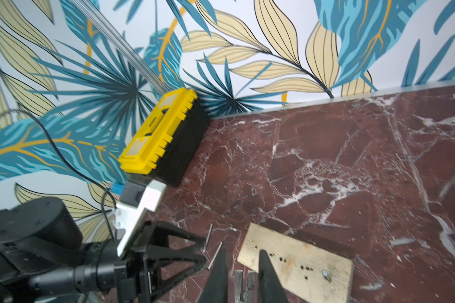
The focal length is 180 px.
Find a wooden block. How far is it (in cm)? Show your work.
Position in the image: (328, 295)
Endpoints: (241, 249), (350, 291)
Size in pixels = sqrt((350 - 241)^2 + (291 - 249)^2) = 117 px
Actual size ≈ 20.2 cm
Depth = focal length * actual size / size in pixels = 180 * 20.2 / 117 = 31.1 cm
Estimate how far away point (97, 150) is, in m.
0.651
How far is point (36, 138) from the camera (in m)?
0.533
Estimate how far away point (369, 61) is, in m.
0.466
